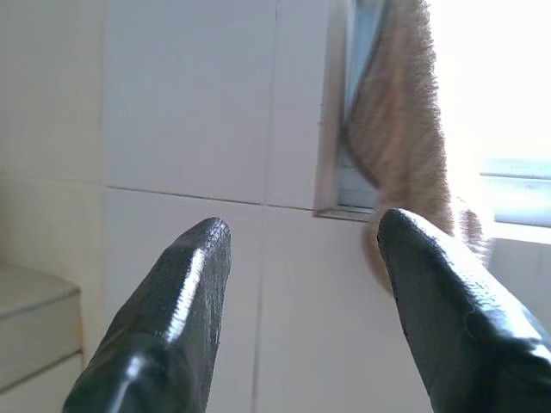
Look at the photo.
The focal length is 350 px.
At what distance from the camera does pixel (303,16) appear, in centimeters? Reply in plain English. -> Looking through the camera, pixel (303,16) is about 26.5cm away.
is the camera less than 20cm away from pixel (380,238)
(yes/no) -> yes
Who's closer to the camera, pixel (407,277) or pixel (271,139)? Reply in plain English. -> Of pixel (407,277) and pixel (271,139), the camera is closer to pixel (407,277).
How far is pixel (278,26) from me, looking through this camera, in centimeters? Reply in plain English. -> In this image, the depth of pixel (278,26) is roughly 27.3cm.
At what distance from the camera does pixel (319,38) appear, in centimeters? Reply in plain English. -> In this image, the depth of pixel (319,38) is roughly 25.5cm.
